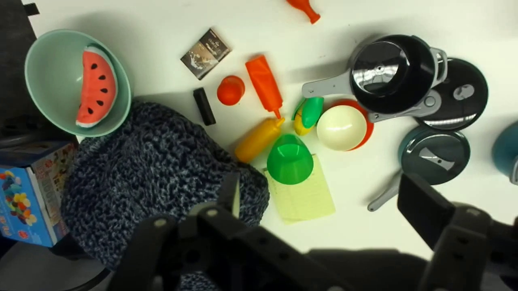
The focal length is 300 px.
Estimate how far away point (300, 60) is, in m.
0.506
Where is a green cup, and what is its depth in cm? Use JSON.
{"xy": [290, 160], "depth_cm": 53.6}
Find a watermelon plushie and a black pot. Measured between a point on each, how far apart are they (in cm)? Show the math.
Watermelon plushie: pixel (98, 88), depth ~ 48.5 cm
Black pot: pixel (390, 74), depth ~ 48.3 cm
Offset across the image ~ 47.7 cm
Depth offset = 48.5 - 48.3 = 0.2 cm
Straight-line distance = sqrt(offset across the image**2 + depth offset**2) = sqrt(47.7**2 + 0.2**2) = 47.7 cm
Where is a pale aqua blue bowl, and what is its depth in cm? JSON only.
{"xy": [48, 85], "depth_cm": 48.4}
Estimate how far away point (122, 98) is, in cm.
49.5
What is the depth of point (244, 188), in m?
0.429
